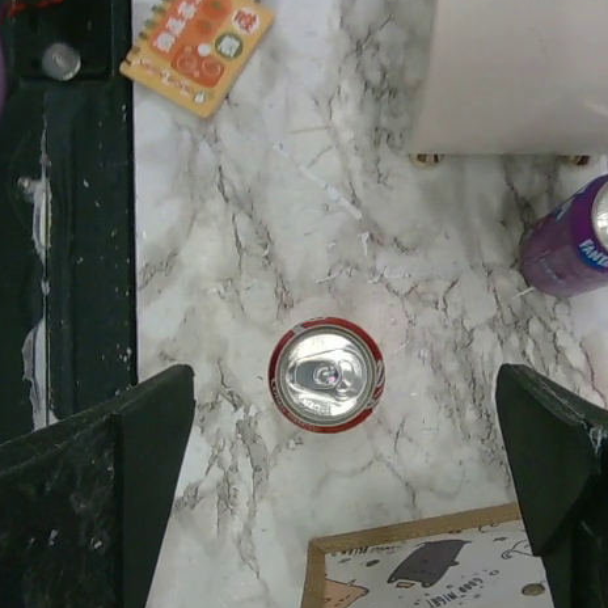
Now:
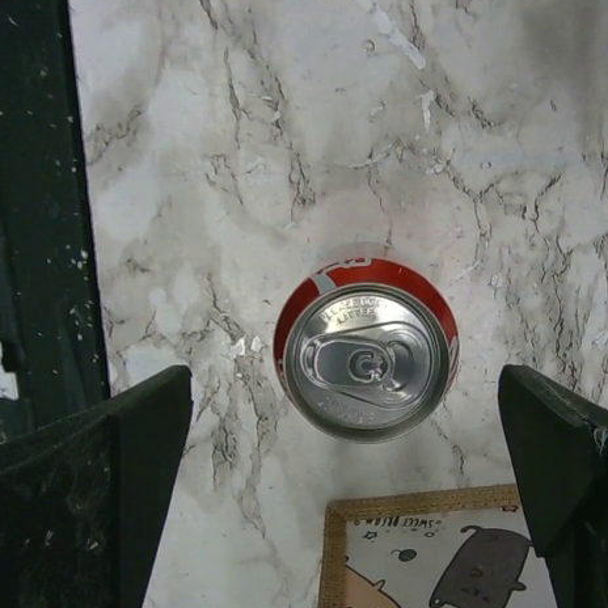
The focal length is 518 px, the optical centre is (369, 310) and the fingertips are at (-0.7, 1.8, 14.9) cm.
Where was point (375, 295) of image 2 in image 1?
[329, 333]
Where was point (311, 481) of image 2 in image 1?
[296, 522]
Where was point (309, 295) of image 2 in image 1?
[290, 337]
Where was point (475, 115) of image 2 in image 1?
[396, 245]
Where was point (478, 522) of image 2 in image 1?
[428, 540]
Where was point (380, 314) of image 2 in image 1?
[333, 344]
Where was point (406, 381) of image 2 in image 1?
[351, 385]
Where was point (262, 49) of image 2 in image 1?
[257, 212]
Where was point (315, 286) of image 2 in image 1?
[293, 332]
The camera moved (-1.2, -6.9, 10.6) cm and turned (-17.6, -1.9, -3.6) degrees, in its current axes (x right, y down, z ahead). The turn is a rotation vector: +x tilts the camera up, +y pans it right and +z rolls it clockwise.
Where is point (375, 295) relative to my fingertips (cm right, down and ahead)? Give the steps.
In image 1: (329, 333)
Lens distortion: small
With the camera's turn undone = (329, 333) rotated by (17.6, 1.9, 3.6) degrees = (349, 169)
Shift in y = 169 - 295 = -126 px
Pixels from centre = 169 - 310 = -141 px
Depth = (focal length * move down - pixels from centre * move ahead) / shift = (518 * (-6.9) - (-141) * 10.6) / (-126) = (-3574.2 - (-1494.6)) / (-126) = -2079.6 / (-126) = 16.5 cm
Right of the camera = (x - centre x) * depth / focal length = (375 - 369) * 16.5 / 518 = 0.2 cm
Down from the camera = (y - centre y) * depth / focal length = (295 - 310) * 16.5 / 518 = -0.5 cm
Offset = (right, down, depth) - fingertips = (0.2, -0.5, 16.5) - (-0.7, 1.8, 14.9) = (0.9, -2.3, 1.6) cm
Would closing now pinch that exact spot? no
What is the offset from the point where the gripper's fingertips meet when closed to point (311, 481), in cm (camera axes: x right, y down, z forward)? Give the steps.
In image 1: (296, 522)
Lens distortion: small
With the camera's turn undone = (296, 522) rotated by (17.6, 1.9, 3.6) degrees = (311, 348)
Shift in y = 348 - 481 = -133 px
Pixels from centre = 348 - 310 = 38 px
Depth = (focal length * move down - pixels from centre * move ahead) / shift = (518 * (-6.9) - 38 * 10.6) / (-133) = (-3574.2 - 402.8) / (-133) = -3977 / (-133) = 29.9 cm
Right of the camera = (x - centre x) * depth / focal length = (311 - 369) * 29.9 / 518 = -3.3 cm
Down from the camera = (y - centre y) * depth / focal length = (481 - 310) * 29.9 / 518 = 9.9 cm
Offset = (right, down, depth) - fingertips = (-3.3, 9.9, 29.9) - (-0.7, 1.8, 14.9) = (-2.6, 8.1, 15.0) cm
Would closing now pinch that exact spot? no
